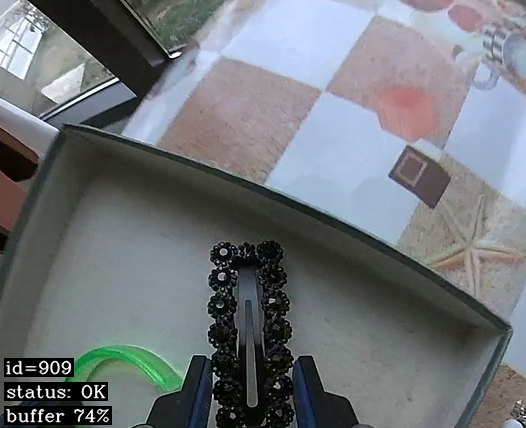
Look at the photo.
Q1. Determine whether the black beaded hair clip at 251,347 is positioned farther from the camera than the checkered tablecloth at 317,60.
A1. no

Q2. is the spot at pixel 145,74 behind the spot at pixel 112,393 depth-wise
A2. yes

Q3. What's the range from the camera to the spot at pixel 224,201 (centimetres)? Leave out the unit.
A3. 15.1

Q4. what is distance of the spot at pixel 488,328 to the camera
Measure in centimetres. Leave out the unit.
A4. 10.0

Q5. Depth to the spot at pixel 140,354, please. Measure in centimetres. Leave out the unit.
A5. 14.4

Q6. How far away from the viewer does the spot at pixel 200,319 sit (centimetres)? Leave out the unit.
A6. 14.7

